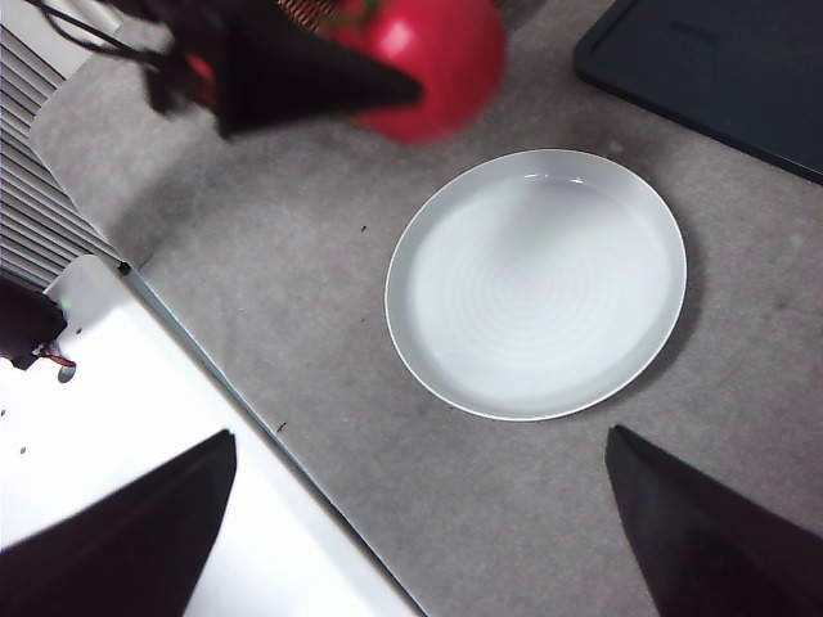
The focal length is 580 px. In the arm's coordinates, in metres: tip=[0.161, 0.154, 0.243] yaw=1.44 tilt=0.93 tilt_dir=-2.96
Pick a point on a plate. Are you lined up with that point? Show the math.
Plate: at (425, 347)
Spot straight below the gripper: (580, 554)
Error right in the picture ≈ -0.082 m
Error up in the picture ≈ 0.125 m
Picture right, in the arm's axes = (cos(yaw), sin(yaw)) = (cos(1.44), sin(1.44)) = (0.130, 0.991)
Picture up, in the arm's axes = (-sin(yaw), cos(yaw)) = (-0.991, 0.130)
Move = error right · picture right + error up · picture up = -0.082 · (0.130, 0.991) + 0.125 · (-0.991, 0.130) = (-0.135, -0.065) m
Goal = tip + move = (0.161, 0.154) + (-0.135, -0.065) = (0.026, 0.089) m
Distance to move = √((-0.135)² + (-0.065)²) = 0.150 m
Lined up (within 0.02 m)? 0.150 ≥ 0.02, so no
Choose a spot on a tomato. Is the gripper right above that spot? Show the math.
Tomato: at (432, 58)
Spot straight below the gripper: (580, 554)
Error right in the picture ≈ -0.011 m
Error up in the picture ≈ 0.169 m
Picture right, in the arm's axes = (cos(yaw), sin(yaw)) = (cos(1.44), sin(1.44)) = (0.130, 0.991)
Picture up, in the arm's axes = (-sin(yaw), cos(yaw)) = (-0.991, 0.130)
Move = error right · picture right + error up · picture up = -0.011 · (0.130, 0.991) + 0.169 · (-0.991, 0.130) = (-0.169, 0.011) m
Goal = tip + move = (0.161, 0.154) + (-0.169, 0.011) = (-0.008, 0.165) m
Distance to move = √((-0.169)² + 0.011²) = 0.169 m
Lined up (within 0.02 m)? 0.169 ≥ 0.02, so no
